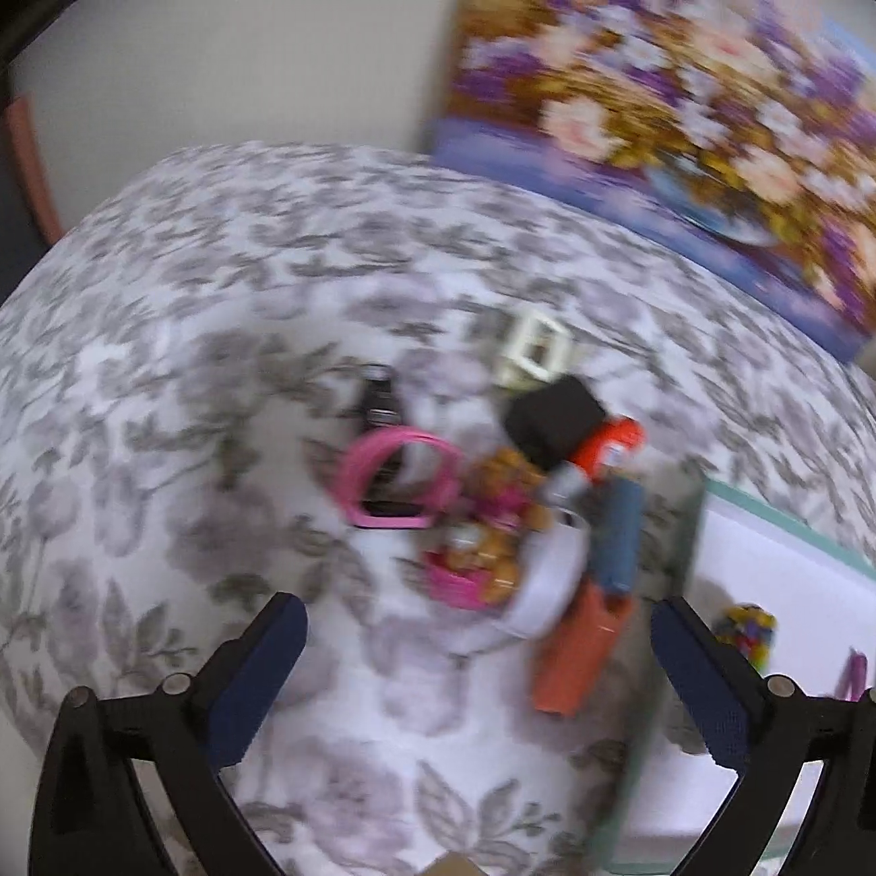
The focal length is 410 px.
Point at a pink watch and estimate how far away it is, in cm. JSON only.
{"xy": [368, 454], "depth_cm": 17.5}
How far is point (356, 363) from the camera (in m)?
0.25
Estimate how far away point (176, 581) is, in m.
0.18
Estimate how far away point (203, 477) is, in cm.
20.2
